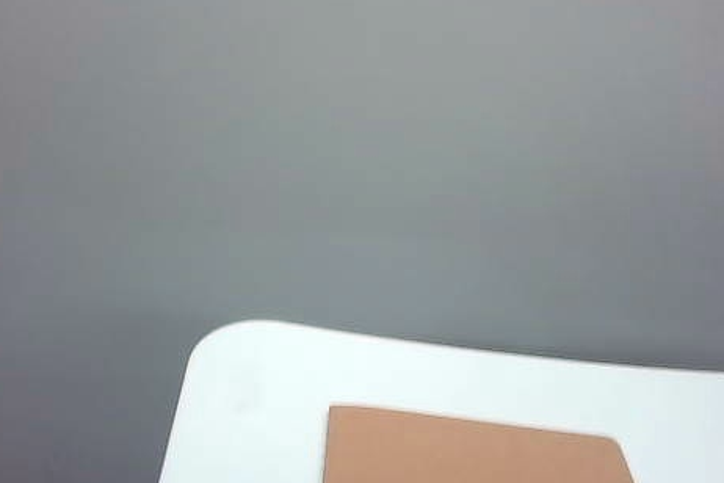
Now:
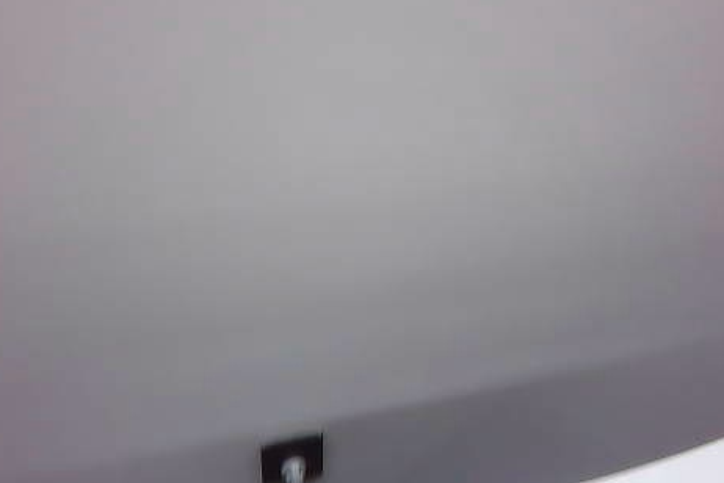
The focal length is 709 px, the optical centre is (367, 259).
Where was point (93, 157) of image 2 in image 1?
out of view
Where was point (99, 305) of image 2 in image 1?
[251, 144]
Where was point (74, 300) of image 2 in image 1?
[230, 133]
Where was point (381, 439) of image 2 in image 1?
hidden
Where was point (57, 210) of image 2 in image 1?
[236, 33]
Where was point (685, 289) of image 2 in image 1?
out of view
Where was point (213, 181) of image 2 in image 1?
[386, 35]
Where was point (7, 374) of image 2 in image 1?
[153, 196]
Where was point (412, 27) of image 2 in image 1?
out of view
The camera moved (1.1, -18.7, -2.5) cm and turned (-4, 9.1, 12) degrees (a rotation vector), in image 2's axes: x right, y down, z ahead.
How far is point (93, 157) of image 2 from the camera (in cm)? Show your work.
In image 1: out of view, so can't triangulate
Estimated depth ≈ 68.7 cm
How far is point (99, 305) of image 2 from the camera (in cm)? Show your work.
In image 1: (251, 144)
Lens distortion: small
Without the rotation = (251, 144) rotated by (4, -9.1, -12) degrees = (101, 127)
Shift in y = 127 - 305 = -178 px
Pixels from centre = 127 - 259 = -132 px
Depth = (focal length * move down - pixels from centre * move ahead) / shift = (709 * (-18.7) - (-132) * (-2.5)) / (-178) = (-13258.3 - 330) / (-178) = -13588.3 / (-178) = 76.3 cm
